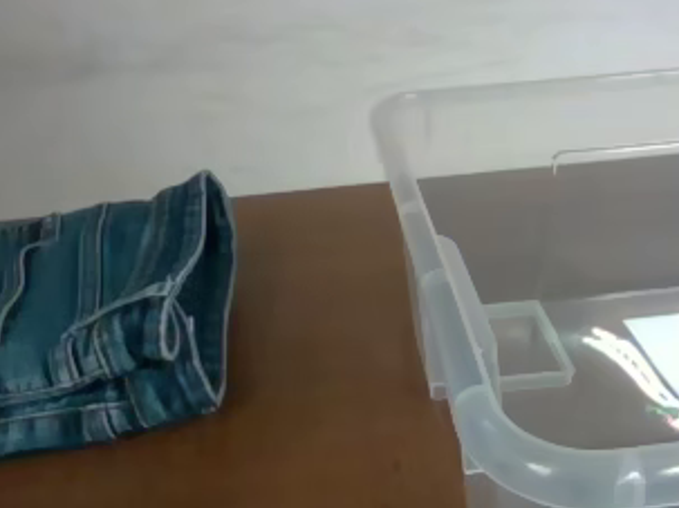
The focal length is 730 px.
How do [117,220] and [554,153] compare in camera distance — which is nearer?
[554,153]

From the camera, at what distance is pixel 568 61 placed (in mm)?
624

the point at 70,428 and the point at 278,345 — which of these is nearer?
the point at 70,428

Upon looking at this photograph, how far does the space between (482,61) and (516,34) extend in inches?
1.35

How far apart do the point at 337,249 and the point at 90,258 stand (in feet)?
0.616

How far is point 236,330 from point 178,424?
3.54 inches

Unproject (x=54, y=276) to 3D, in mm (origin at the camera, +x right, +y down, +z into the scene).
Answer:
(-167, 13, 428)

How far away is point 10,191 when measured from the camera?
0.640 m

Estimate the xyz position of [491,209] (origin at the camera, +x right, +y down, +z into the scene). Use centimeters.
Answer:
(8.5, -2.5, 40.5)

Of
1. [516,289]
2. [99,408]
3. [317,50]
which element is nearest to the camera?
[99,408]

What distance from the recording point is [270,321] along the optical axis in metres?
0.469

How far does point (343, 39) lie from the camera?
1.972ft

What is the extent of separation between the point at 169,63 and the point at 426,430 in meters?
0.383

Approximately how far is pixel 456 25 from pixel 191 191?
282 millimetres

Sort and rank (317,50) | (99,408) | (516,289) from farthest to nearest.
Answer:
(317,50) → (516,289) → (99,408)

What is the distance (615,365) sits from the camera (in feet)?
1.310

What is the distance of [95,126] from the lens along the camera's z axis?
618 millimetres

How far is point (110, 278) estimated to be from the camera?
0.406 metres

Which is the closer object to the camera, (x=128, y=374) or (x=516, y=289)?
(x=128, y=374)

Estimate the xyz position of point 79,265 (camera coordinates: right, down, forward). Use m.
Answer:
(-0.153, 0.007, 0.430)

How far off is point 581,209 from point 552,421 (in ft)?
0.402

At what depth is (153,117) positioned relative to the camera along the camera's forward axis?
61.8 centimetres

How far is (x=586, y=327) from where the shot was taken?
0.429m
